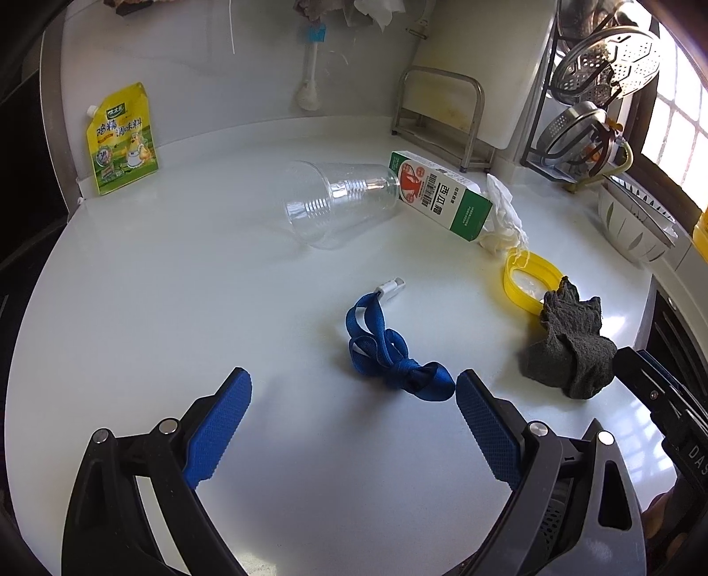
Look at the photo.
- How far is the surface at (x=222, y=323) from me, looking through this camera?
- About 163 mm from the camera.
- how far the surface at (x=504, y=472) from the surface at (x=272, y=504)
- Just about 102 mm.
- How far are the surface at (x=505, y=114) and the surface at (x=270, y=140) from each other?
- It's about 404 mm.
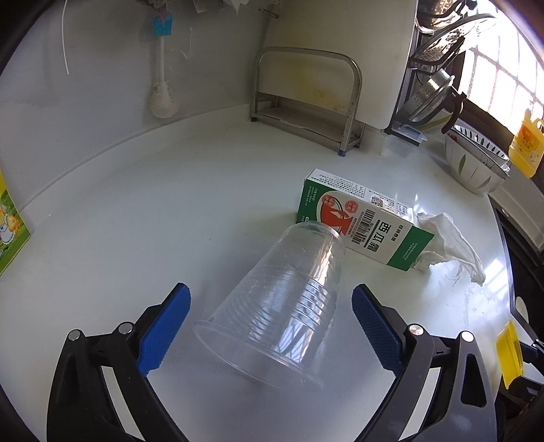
- How far is the surface at (x=301, y=124) from me, looking through this camera?
- About 346 mm from the camera.
- how far the surface at (x=187, y=115) from the surface at (x=404, y=143)
- Just about 522 mm.
- How far are the surface at (x=365, y=231) and the surface at (x=328, y=189) from each other?
- It's about 48 mm.
